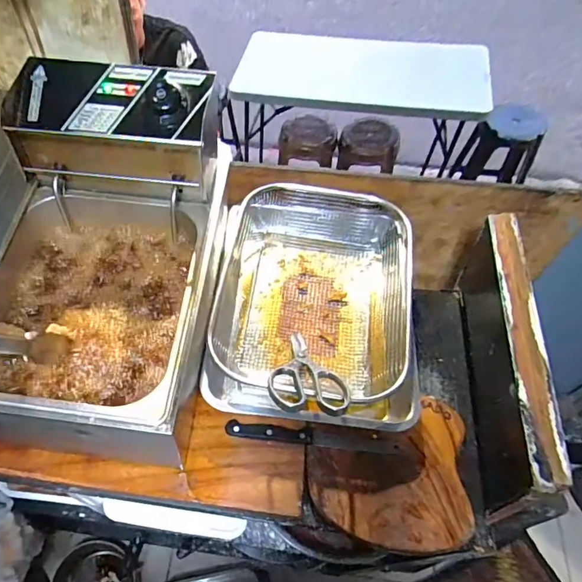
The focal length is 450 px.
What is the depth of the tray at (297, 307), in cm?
67.2
